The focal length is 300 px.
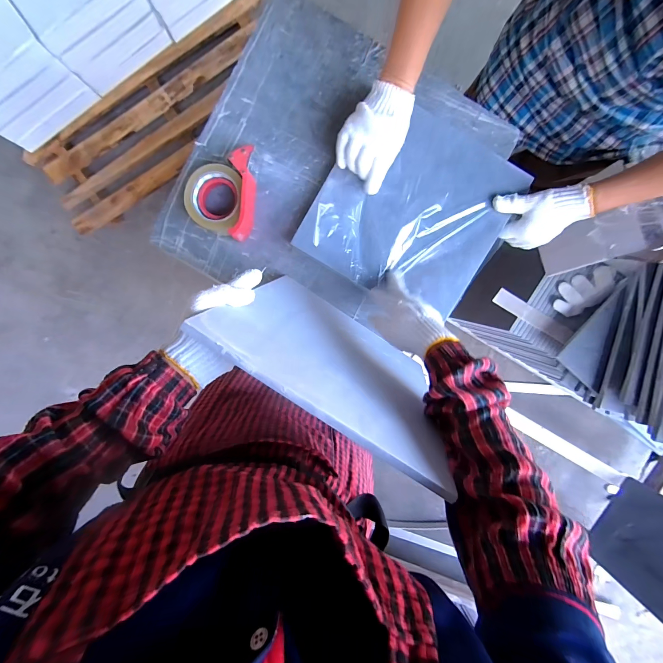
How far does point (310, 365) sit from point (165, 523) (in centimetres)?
18.6

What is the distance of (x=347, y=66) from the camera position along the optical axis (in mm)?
532

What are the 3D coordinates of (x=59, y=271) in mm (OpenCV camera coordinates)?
(-1032, -227, 1145)

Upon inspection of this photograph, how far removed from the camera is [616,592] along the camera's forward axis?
3.931 feet

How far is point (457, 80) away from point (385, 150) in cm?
89.2

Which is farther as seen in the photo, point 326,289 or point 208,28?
point 208,28

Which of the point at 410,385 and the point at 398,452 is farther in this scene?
the point at 410,385

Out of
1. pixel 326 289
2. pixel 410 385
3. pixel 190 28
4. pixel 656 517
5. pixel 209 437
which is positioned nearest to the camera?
pixel 209 437

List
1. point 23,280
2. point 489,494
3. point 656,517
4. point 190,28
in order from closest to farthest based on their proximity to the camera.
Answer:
point 489,494, point 656,517, point 190,28, point 23,280

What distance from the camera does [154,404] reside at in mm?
278

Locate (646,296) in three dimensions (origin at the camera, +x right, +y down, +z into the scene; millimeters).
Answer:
(605, -68, 579)

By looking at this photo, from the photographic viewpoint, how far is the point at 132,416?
26.5 cm

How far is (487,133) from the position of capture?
544mm

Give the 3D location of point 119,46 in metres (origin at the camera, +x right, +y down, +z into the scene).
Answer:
(-0.641, -0.860, 0.912)

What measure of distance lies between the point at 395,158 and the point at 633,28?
333 millimetres

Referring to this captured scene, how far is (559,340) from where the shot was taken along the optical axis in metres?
0.69

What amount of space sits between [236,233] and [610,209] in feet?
1.93

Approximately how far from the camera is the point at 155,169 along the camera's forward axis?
41.87 inches

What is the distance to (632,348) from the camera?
58.5cm

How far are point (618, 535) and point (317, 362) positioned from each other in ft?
4.15

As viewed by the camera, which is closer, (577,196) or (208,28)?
(577,196)

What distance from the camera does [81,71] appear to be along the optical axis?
916 mm

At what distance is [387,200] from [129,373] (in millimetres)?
454
